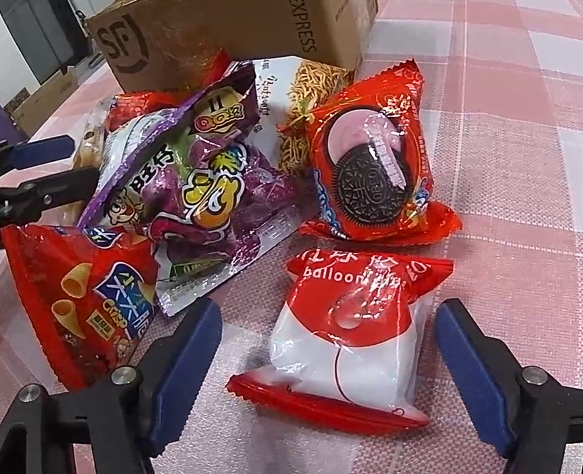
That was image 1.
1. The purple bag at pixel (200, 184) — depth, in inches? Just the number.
5
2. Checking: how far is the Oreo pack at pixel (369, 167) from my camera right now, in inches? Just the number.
5
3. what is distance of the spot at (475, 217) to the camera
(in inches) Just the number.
6
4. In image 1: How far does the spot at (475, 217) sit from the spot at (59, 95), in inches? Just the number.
65
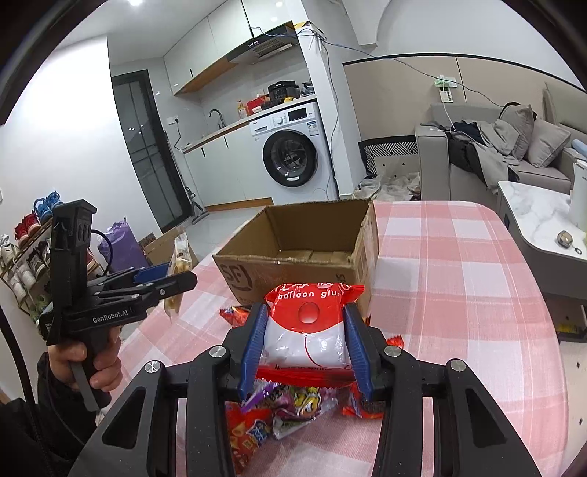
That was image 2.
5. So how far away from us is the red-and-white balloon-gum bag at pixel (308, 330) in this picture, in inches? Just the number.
4
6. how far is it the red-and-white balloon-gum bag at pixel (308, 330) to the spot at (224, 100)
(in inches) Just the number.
121
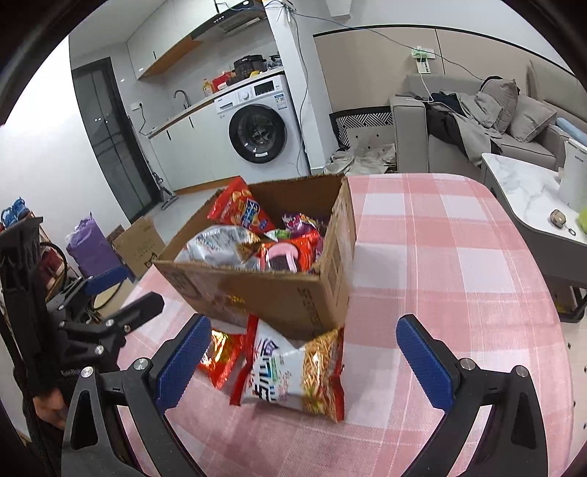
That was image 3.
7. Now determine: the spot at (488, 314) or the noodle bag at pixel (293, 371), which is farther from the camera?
spot at (488, 314)
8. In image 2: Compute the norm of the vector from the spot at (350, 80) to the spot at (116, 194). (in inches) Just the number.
88
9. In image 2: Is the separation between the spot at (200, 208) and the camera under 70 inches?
No
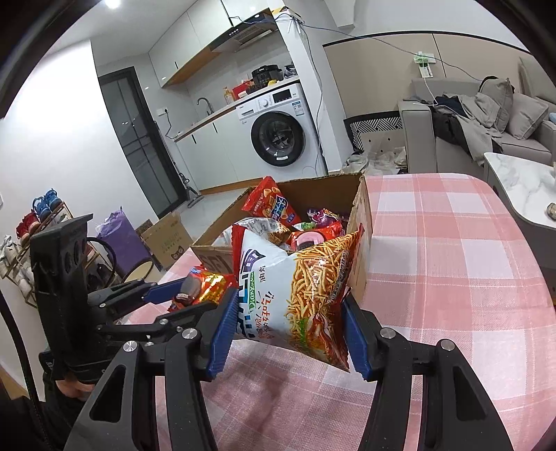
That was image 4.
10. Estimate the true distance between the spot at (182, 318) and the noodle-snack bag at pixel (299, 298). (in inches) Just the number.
5
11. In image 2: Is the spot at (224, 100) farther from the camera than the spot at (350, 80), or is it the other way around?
spot at (224, 100)
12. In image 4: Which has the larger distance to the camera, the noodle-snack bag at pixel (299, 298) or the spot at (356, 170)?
spot at (356, 170)
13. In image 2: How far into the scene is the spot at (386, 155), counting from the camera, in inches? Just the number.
74
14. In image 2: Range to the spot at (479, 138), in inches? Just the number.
39
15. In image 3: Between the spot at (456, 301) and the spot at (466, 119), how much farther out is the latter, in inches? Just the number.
27
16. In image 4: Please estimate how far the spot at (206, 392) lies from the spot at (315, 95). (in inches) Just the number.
68
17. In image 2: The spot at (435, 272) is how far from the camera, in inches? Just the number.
12
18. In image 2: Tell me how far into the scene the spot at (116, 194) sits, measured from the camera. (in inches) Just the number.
48
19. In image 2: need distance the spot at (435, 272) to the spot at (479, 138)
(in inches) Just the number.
55
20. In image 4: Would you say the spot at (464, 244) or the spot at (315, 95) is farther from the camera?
spot at (315, 95)
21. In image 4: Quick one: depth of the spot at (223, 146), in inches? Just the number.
82
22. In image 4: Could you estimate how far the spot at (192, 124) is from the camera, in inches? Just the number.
97
